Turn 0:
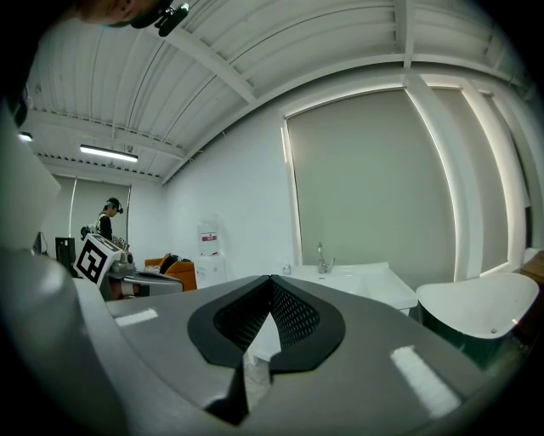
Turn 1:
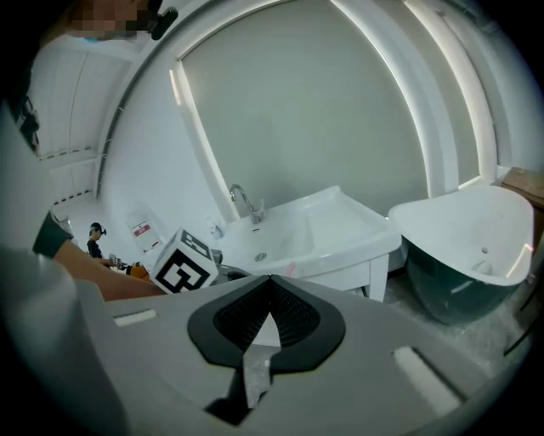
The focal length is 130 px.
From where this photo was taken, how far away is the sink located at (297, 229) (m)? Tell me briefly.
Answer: 0.67 meters, roughly.
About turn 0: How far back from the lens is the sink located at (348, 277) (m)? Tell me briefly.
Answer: It's roughly 0.81 meters from the lens.
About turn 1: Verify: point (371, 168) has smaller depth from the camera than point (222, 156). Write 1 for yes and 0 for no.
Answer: 1
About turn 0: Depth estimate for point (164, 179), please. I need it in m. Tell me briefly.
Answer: Its depth is about 2.97 meters.
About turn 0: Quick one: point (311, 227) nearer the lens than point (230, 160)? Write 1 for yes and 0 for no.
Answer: 1
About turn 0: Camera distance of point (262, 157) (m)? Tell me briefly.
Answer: Its depth is about 1.37 meters.
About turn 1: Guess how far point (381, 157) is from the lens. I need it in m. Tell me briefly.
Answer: Approximately 0.66 meters.
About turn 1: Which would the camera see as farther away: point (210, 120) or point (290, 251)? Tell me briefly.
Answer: Point (210, 120) is further.
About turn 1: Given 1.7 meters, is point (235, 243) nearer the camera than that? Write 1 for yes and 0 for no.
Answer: 1
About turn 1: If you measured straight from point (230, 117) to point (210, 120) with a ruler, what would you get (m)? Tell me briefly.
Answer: Around 0.18 meters, point to point.
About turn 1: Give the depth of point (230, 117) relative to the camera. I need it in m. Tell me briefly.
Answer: Roughly 0.78 meters.
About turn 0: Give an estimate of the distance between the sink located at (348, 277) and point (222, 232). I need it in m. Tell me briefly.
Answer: Around 1.47 meters.
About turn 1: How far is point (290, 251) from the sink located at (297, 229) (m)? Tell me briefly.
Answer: approx 0.12 meters
